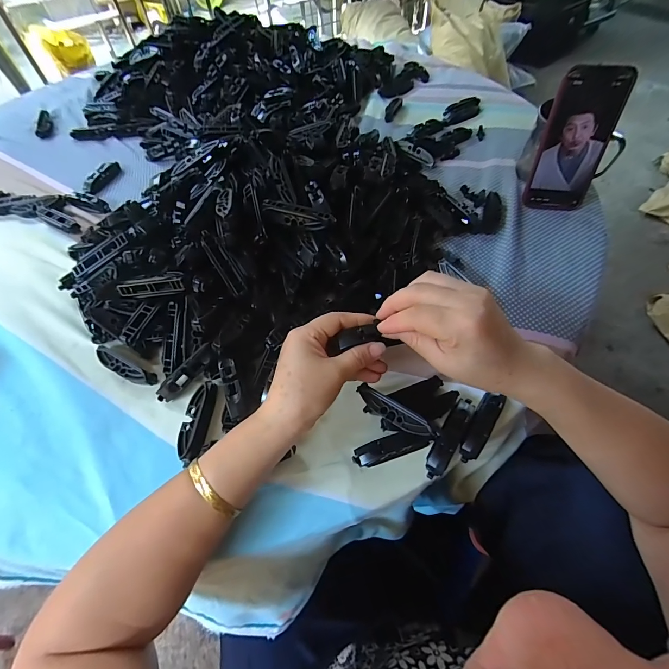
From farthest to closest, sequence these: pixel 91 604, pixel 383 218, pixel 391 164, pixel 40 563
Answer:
pixel 391 164 > pixel 383 218 > pixel 40 563 > pixel 91 604

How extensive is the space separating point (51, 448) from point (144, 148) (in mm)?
530

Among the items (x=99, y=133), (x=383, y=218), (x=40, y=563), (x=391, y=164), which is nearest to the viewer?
(x=40, y=563)

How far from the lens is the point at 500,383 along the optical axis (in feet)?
0.843

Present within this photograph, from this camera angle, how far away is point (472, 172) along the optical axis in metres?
0.551

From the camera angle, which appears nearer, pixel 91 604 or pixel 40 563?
pixel 91 604

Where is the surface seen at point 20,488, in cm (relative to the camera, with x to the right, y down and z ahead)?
(-28.9, 14.1, 32.4)

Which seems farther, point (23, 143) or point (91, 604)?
point (23, 143)

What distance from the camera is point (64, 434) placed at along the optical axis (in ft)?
1.133

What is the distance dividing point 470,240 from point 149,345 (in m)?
0.419

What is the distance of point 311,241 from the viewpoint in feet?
1.211

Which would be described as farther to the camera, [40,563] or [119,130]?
[119,130]

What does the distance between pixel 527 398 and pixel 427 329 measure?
0.094 meters

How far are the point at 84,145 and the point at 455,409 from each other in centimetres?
80.1

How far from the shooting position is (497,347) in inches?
9.75

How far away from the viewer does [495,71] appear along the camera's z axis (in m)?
1.970

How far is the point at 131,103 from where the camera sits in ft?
2.234

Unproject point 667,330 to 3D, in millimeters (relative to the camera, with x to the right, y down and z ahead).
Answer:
(1277, -16, 1350)

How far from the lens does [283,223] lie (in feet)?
1.243

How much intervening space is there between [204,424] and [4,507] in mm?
187

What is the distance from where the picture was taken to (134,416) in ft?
1.155

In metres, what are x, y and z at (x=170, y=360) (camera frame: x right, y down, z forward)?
(-0.172, 0.027, 0.368)

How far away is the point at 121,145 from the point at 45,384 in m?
0.494
